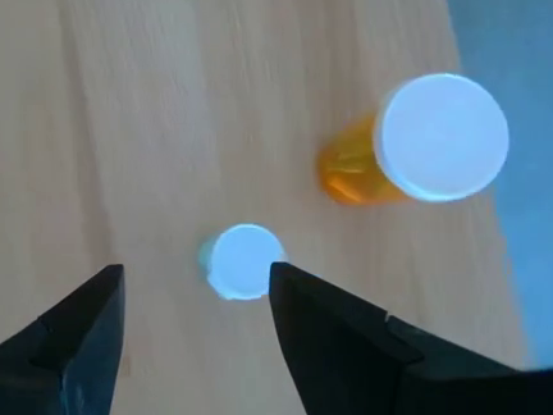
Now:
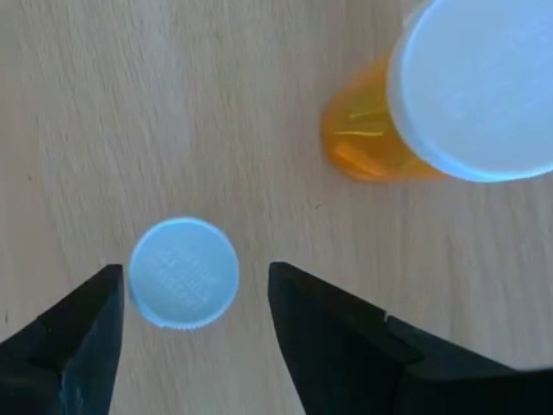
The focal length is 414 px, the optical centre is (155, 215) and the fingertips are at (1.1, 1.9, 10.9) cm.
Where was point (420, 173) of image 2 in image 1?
[389, 199]
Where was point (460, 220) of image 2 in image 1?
[416, 233]
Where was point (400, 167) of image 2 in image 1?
[374, 195]
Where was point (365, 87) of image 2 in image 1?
[350, 138]
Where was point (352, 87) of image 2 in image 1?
[339, 137]
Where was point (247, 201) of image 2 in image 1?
[263, 219]
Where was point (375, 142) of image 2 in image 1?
[357, 177]
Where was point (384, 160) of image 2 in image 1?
[363, 190]
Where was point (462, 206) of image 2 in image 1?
[418, 224]
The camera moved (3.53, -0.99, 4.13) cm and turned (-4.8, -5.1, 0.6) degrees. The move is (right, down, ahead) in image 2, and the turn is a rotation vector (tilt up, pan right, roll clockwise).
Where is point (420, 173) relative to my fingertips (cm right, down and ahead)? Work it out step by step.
Same point in image 1: (389, 199)
Lens distortion: small
With the camera's turn undone = (389, 199) rotated by (4.8, 5.1, -0.6) degrees = (442, 159)
Shift in x = 442 − 420 = 22 px
Pixels from centre = 442 − 155 = 287 px
Depth = (focal length × move right − pixels from centre × move ahead) / shift = (414 × 3.53 − 287 × 4.13) / 22 = (1461.42 − 1185.31) / 22 = 276.11 / 22 = 12.6 cm
Right of the camera = (x − centre x) × depth / focal length = (420 − 155) × 12.6 / 414 = 8.1 cm
Down from the camera = (y − centre y) × depth / focal length = (173 − 215) × 12.6 / 414 = -1.3 cm
Offset = (right, down, depth) − fingertips = (8.1, -1.3, 12.6) − (1.1, 1.9, 10.9) = (7.0, -3.2, 1.7) cm
Between the fingers? no
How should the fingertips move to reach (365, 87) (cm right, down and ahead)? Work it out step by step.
Same point in image 1: (350, 138)
Lens distortion: small
With the camera's turn undone = (350, 138) rotated by (4.8, 5.1, -0.6) degrees = (401, 94)
Shift in x = 401 − 365 = 36 px
Pixels from centre = 401 − 155 = 246 px
Depth = (focal length × move right − pixels from centre × move ahead) / shift = (414 × 3.53 − 246 × 4.13) / 36 = (1461.42 − 1015.98) / 36 = 445.44 / 36 = 12.4 cm
Right of the camera = (x − centre x) × depth / focal length = (365 − 155) × 12.4 / 414 = 6.3 cm
Down from the camera = (y − centre y) × depth / focal length = (87 − 215) × 12.4 / 414 = -3.8 cm
Offset = (right, down, depth) − fingertips = (6.3, -3.8, 12.4) − (1.1, 1.9, 10.9) = (5.2, -5.7, 1.5) cm
Between the fingers? no
